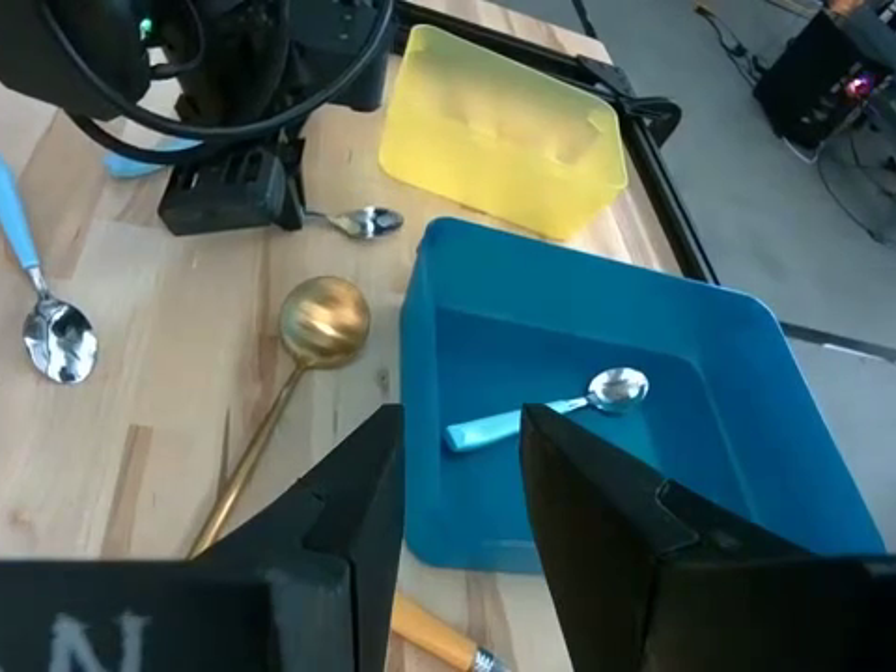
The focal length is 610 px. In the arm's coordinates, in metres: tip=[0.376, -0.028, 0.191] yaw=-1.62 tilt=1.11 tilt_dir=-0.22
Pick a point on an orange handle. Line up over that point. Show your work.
Orange handle: at (424, 631)
Where the gripper would land: (294, 671)
Gap right in the picture ≈ 0.053 m
Gap up in the picture ≈ 0.018 m
Picture right, in the arm's axes = (cos(yaw), sin(yaw)) = (cos(-1.62), sin(-1.62)) = (-0.049, -0.999)
Picture up, in the arm's axes = (-sin(yaw), cos(yaw)) = (0.999, -0.049)
Move = gap right × picture right + gap up × picture up = 0.053 × (-0.049, -0.999) + 0.018 × (0.999, -0.049) = (0.015, -0.054) m
New position = tip + move = (0.376, -0.028) + (0.015, -0.054) = (0.391, -0.082) m
Length of the move = √(0.015² + (-0.054)²) = 0.056 m
Lined up already (within 0.02 m)? 0.056 ≥ 0.02, so no
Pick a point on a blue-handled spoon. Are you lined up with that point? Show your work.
Blue-handled spoon: at (58, 333)
Where the gripper would land: (294, 671)
Gap right in the picture ≈ -0.137 m
Gap up in the picture ≈ 0.133 m
Picture right, in the arm's axes = (cos(yaw), sin(yaw)) = (cos(-1.62), sin(-1.62)) = (-0.049, -0.999)
Picture up, in the arm's axes = (-sin(yaw), cos(yaw)) = (0.999, -0.049)
Move = gap right × picture right + gap up × picture up = -0.137 × (-0.049, -0.999) + 0.133 × (0.999, -0.049) = (0.140, 0.130) m
New position = tip + move = (0.376, -0.028) + (0.140, 0.130) = (0.516, 0.102) m
Length of the move = √(0.140² + 0.130²) = 0.191 m
Lined up (within 0.02 m)? 0.191 ≥ 0.02, so no
